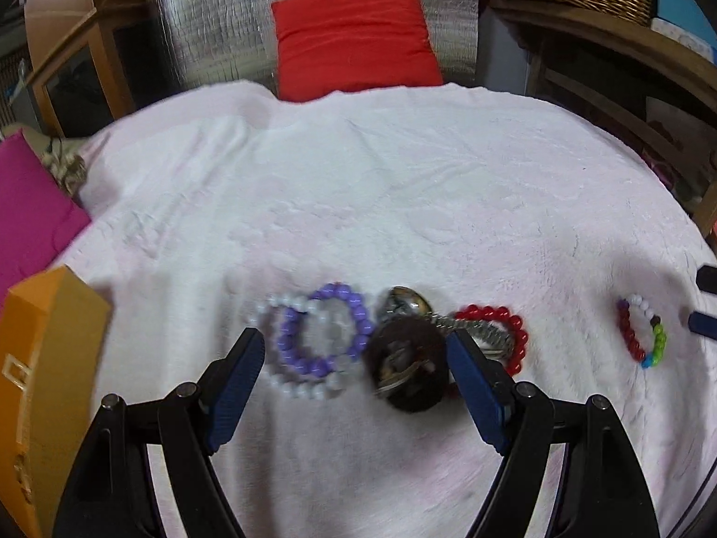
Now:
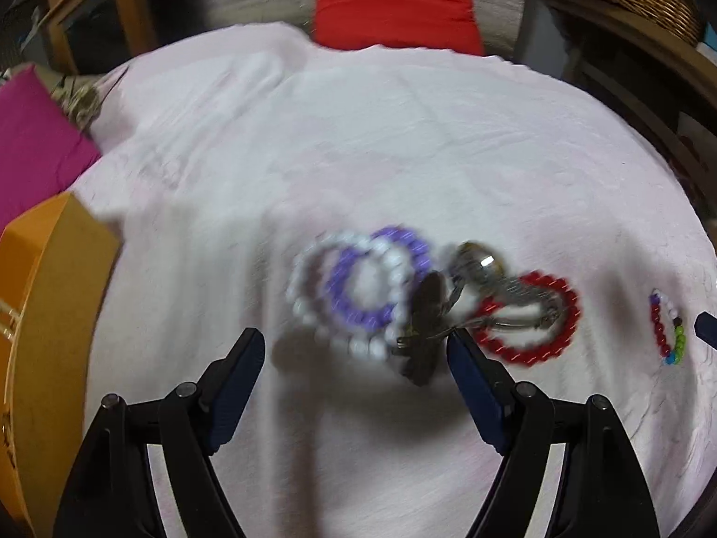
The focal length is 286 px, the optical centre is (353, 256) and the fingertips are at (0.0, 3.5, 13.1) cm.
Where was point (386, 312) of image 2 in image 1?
[330, 361]
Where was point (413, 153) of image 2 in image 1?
[357, 205]
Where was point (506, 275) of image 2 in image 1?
[440, 313]
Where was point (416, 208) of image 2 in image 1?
[355, 260]
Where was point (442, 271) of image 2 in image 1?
[377, 318]
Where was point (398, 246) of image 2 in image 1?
[337, 300]
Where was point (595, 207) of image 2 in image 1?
[548, 223]
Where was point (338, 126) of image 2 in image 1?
[293, 184]
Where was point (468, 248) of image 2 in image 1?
[396, 293]
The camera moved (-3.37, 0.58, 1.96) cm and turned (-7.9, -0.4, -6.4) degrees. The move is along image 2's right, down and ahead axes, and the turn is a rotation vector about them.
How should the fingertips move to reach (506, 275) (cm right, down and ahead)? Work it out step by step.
Match in image 1: (440, 313)
Lens distortion: too large to triangulate
Estimated depth ≈ 13.6 cm
Right of the camera ≈ 8.2 cm
Down from the camera ≈ 1.1 cm
From the fingertips = (right, down, depth) − fingertips = (8.2, 1.1, 13.6) − (0.0, 3.5, 13.1) = (8.2, -2.4, 0.5) cm
Between the fingers? no
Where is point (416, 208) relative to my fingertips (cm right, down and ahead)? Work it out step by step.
Match in image 1: (355, 260)
Lens distortion: small
Corrected for the turn = (355, 260) rotated by (7.9, 0.4, 6.4) degrees = (359, 221)
Disparity in x = 359 − 416 = -57 px
Pixels from centre = 359 − 353 = 6 px
Depth = (focal length × move right − pixels from centre × move ahead) / disparity = (286 × (-3.37) − 6 × 1.96) / (-57) = (-963.82 − 11.76) / (-57) = -975.58 / (-57) = 17.1 cm
Right of the camera = (x − centre x) × depth / focal length = (416 − 353) × 17.1 / 286 = 3.8 cm
Down from the camera = (y − centre y) × depth / focal length = (208 − 256) × 17.1 / 286 = -2.9 cm
From the fingertips = (right, down, depth) − fingertips = (3.8, -2.9, 17.1) − (0.0, 3.5, 13.1) = (3.8, -6.4, 4.0) cm
Between the fingers? no
